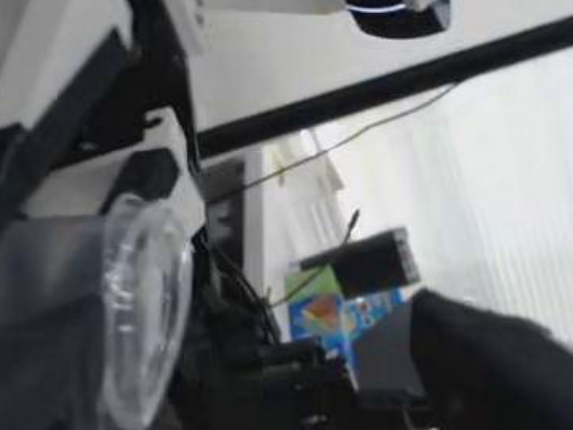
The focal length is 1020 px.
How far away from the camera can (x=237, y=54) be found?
0.833 m

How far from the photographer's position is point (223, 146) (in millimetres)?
818

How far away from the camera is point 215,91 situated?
2.771 ft

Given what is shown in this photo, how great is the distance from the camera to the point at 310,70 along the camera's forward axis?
837mm

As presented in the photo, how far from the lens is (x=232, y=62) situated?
836 mm

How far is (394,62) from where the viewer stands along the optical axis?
0.833 m
